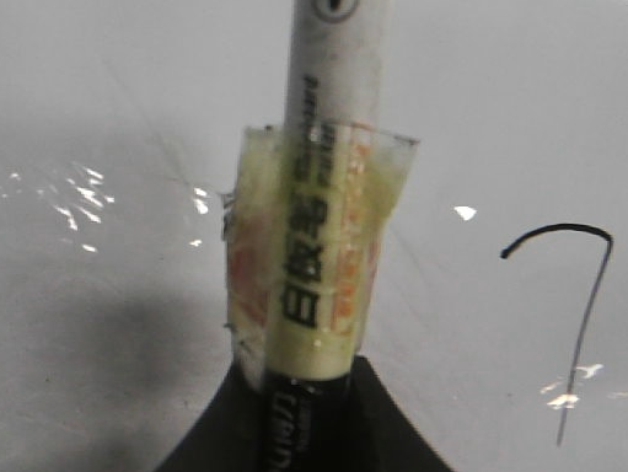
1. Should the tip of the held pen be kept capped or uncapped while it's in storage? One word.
Capped
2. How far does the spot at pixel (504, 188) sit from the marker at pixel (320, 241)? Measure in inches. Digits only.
5.7
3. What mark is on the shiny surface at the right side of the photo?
It's a thin black line with a curved hook at the top, a bit like a cane.
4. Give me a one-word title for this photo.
Whiteboard
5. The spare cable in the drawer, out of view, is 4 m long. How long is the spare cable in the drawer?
The spare cable is 4 m long.
